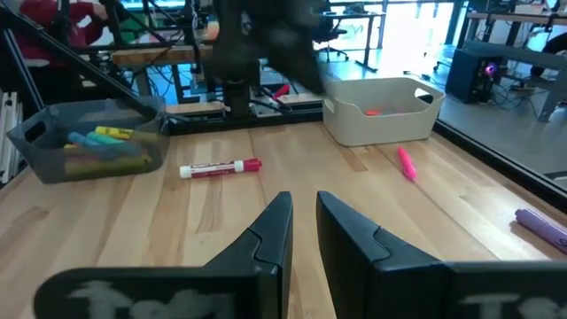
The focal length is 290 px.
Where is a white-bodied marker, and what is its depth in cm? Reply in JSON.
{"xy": [220, 168], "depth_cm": 43.0}
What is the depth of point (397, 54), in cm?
448.1
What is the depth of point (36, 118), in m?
0.451
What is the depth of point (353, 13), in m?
4.067
